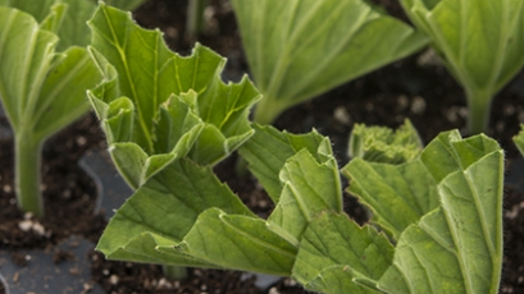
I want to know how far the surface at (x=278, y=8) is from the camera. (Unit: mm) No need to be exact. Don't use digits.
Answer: Four hundred fifty-two millimetres
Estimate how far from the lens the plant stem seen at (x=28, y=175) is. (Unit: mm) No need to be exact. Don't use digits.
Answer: Four hundred sixty-eight millimetres
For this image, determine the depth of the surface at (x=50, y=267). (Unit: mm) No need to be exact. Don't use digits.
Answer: Four hundred sixty-one millimetres
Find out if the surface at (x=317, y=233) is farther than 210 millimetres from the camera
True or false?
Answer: True
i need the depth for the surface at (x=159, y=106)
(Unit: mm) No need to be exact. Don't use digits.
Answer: Four hundred twenty millimetres
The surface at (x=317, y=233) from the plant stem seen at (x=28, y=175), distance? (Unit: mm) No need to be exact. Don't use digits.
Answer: Eighty-six millimetres
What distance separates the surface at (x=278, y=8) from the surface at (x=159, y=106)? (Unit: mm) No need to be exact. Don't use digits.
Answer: Forty-five millimetres
